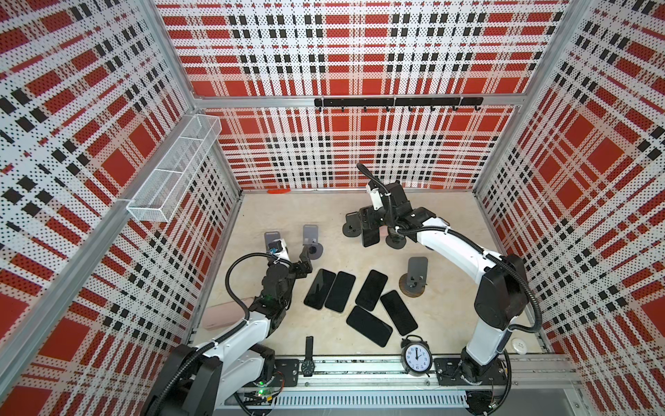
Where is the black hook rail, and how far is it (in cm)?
(342, 103), 90.4 cm
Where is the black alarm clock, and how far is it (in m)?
(416, 356), 0.756 m
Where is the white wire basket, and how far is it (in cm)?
(157, 198), 69.5 cm
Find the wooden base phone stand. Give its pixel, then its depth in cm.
(413, 283), 87.1 cm
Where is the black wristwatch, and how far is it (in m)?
(308, 365), 0.760 m
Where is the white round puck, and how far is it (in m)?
(517, 344), 0.793 m
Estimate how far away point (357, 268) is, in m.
0.975
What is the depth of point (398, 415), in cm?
69.1
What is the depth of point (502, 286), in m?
0.463
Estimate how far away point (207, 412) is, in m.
0.427
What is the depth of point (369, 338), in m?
0.810
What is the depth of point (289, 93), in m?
0.905
